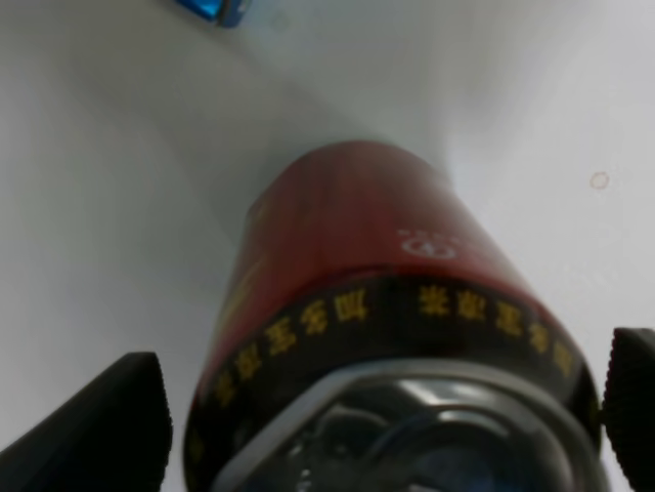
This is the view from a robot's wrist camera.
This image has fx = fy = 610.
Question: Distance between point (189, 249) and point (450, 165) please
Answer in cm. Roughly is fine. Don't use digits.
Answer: eight centimetres

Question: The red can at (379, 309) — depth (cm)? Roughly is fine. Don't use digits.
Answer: eight centimetres

